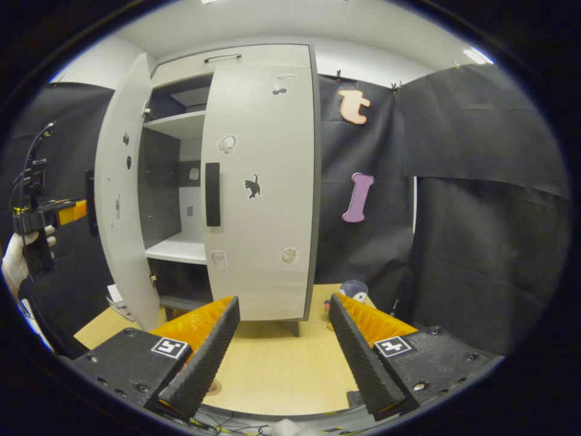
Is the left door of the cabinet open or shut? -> The left door of the cabinet is open.
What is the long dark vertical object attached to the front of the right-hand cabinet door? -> It is a door handle.
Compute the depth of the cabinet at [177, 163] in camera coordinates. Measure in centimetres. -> Roughly 67.7 cm.
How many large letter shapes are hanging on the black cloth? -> There are two large letter shapes on the black cloth.
